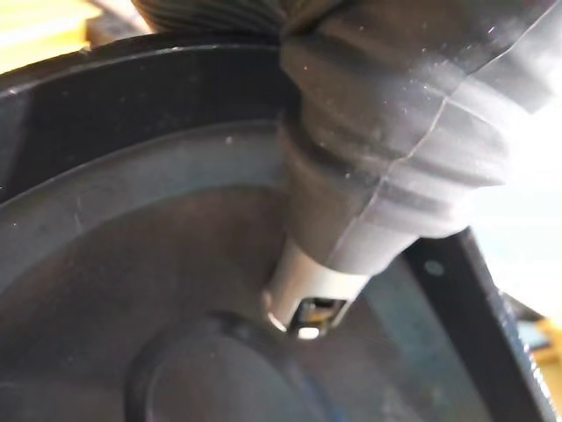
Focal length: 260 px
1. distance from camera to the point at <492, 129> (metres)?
0.05 metres
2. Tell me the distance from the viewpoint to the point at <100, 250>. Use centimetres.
8 centimetres
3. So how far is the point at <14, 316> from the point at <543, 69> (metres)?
0.13 metres
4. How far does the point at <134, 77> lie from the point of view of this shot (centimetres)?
7 centimetres
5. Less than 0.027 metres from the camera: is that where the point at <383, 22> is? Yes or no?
no
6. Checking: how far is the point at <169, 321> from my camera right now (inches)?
3 inches
